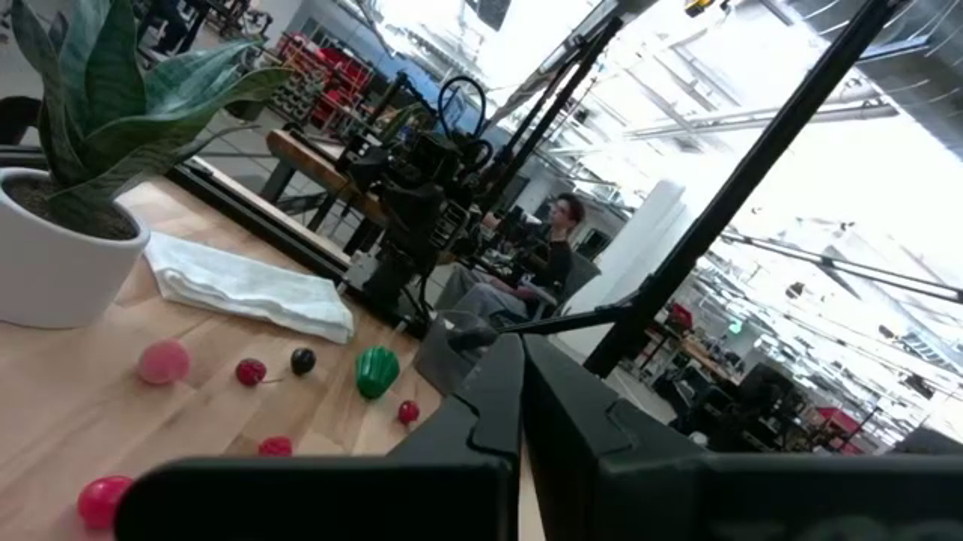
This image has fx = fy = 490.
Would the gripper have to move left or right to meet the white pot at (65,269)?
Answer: Left.
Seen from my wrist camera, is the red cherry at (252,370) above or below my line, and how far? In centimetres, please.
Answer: 16.8 cm down.
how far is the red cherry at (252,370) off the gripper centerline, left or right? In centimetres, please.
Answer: 21.4 cm left.
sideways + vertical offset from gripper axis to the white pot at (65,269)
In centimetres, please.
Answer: 29.1 cm left, then 5.1 cm down.
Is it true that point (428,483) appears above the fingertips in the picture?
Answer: No.
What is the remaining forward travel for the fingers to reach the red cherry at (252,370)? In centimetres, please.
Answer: About 27.2 cm.
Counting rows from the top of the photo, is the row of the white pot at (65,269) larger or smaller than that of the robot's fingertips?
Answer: Smaller.
